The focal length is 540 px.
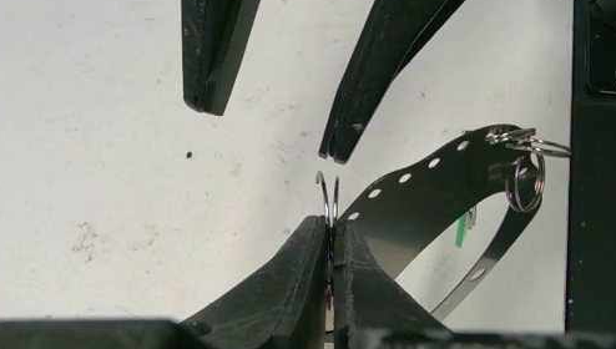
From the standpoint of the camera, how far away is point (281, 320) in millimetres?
80

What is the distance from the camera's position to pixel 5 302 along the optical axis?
418 millimetres

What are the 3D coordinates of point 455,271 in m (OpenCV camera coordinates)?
(0.098, 0.064, 0.352)

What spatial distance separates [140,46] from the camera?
566 millimetres

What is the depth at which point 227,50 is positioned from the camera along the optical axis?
0.434 feet

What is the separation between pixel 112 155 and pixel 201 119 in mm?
82

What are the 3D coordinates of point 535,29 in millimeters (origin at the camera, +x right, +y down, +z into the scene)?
(205, -131, 468)

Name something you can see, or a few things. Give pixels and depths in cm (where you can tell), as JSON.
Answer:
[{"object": "keyring", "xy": [525, 183]}, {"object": "tabletop", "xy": [75, 111], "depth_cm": 52.7}]

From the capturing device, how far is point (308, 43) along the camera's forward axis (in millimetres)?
515

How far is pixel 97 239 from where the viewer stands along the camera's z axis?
433mm

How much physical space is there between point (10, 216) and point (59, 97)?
134 mm

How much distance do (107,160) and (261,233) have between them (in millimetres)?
168

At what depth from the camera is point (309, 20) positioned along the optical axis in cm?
53.4

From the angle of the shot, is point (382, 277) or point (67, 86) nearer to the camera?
point (382, 277)

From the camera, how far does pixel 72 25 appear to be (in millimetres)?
613

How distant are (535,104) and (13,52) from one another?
0.540 m

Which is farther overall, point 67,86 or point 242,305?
point 67,86

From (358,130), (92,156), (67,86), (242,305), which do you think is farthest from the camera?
(67,86)
